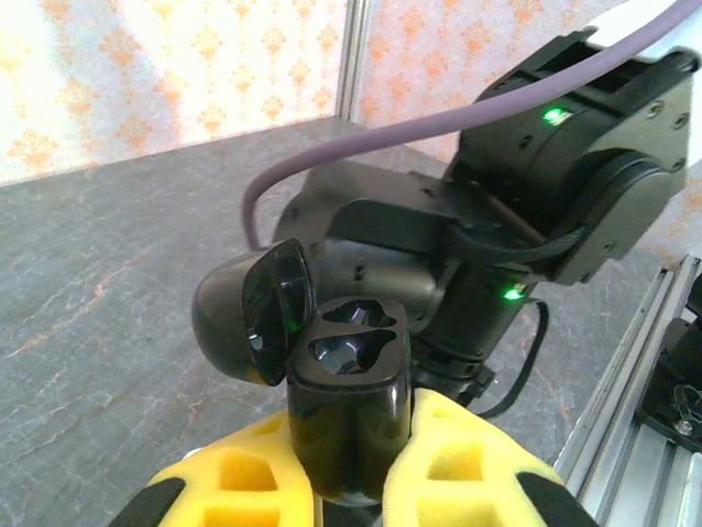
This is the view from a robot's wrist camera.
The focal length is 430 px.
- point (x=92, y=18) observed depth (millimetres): 575
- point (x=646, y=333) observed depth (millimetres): 516
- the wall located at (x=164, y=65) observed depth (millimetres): 674
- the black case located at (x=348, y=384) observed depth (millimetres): 66
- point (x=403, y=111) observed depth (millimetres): 936
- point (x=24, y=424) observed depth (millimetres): 318
